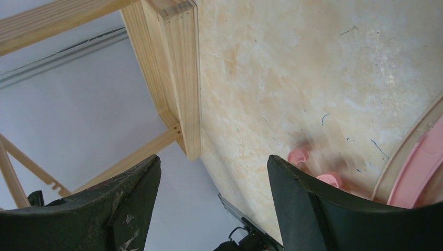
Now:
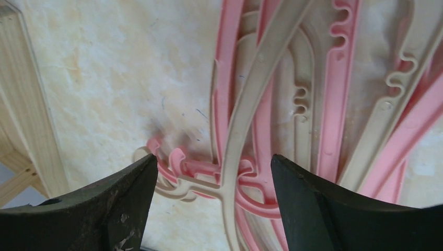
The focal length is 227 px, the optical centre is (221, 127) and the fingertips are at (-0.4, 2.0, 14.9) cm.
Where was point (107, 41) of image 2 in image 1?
[275, 42]
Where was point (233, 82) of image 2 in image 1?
out of view
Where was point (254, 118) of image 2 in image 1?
out of view
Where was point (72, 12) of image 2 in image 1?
[244, 9]
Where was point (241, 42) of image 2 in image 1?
out of view
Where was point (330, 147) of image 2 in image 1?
out of view
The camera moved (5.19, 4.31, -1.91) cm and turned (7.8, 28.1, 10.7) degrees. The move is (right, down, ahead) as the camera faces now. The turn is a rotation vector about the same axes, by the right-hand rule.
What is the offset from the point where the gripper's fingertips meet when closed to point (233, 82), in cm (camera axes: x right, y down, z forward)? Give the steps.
Same point in image 1: out of view, so can't triangulate
Estimated depth: about 19.1 cm
Right of the camera = (x - centre x) * depth / focal length = (233 - 221) * 19.1 / 227 = 1.0 cm
Down from the camera = (y - centre y) * depth / focal length = (82 - 127) * 19.1 / 227 = -3.8 cm
Offset = (right, down, depth) - fingertips = (1.0, -3.8, 19.1) - (-0.4, 2.0, 14.9) = (1.4, -5.8, 4.2) cm
Between the fingers? no
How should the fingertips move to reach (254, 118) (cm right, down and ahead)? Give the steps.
Same point in image 1: out of view, so can't triangulate
Estimated depth: about 19.1 cm
Right of the camera = (x - centre x) * depth / focal length = (254 - 221) * 19.1 / 227 = 2.8 cm
Down from the camera = (y - centre y) * depth / focal length = (118 - 127) * 19.1 / 227 = -0.8 cm
Offset = (right, down, depth) - fingertips = (2.8, -0.8, 19.1) - (-0.4, 2.0, 14.9) = (3.2, -2.8, 4.2) cm
Between the fingers? no
